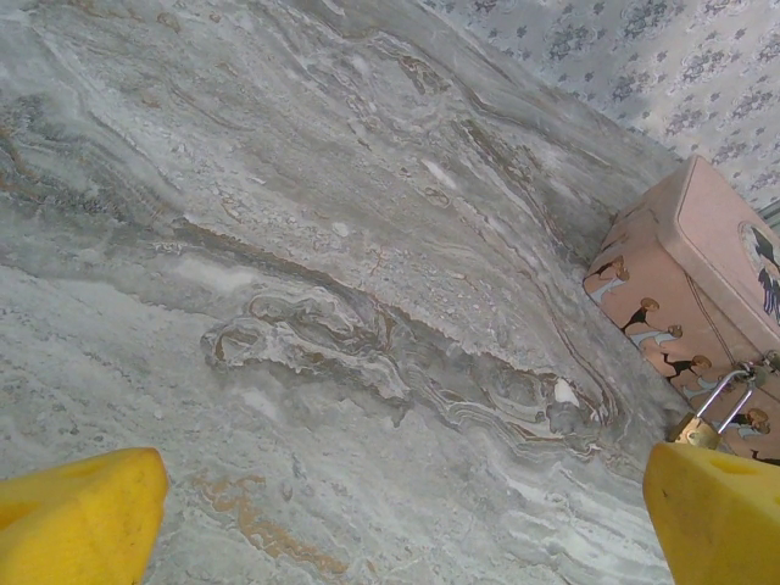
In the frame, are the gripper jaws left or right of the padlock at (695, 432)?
left

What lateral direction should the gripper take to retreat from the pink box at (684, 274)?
left

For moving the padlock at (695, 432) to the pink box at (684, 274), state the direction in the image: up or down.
up

